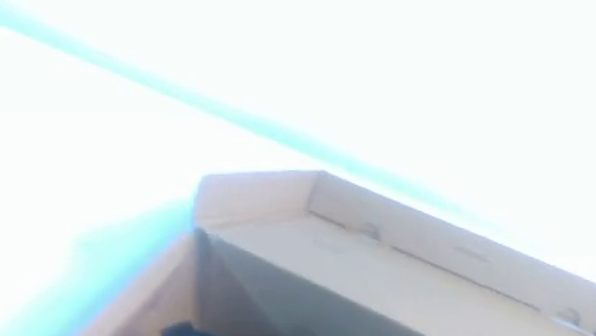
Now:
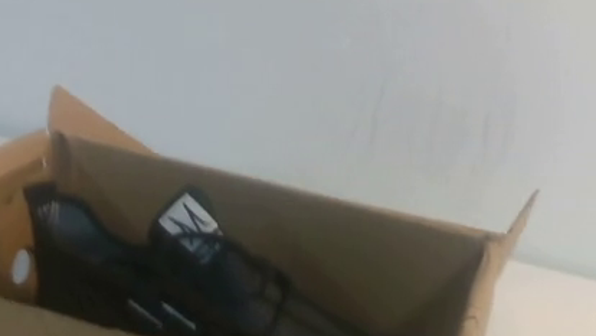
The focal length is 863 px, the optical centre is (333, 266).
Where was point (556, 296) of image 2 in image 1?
out of view
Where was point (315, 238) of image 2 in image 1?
out of view
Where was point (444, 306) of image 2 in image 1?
out of view
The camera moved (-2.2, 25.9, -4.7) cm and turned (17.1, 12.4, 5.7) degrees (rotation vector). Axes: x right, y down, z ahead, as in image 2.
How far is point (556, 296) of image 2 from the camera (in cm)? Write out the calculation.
Same point in image 1: out of view, so can't triangulate
Depth by eye ≈ 75.8 cm
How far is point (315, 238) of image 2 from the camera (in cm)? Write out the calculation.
Same point in image 1: out of view, so can't triangulate
Depth by eye ≈ 58.0 cm
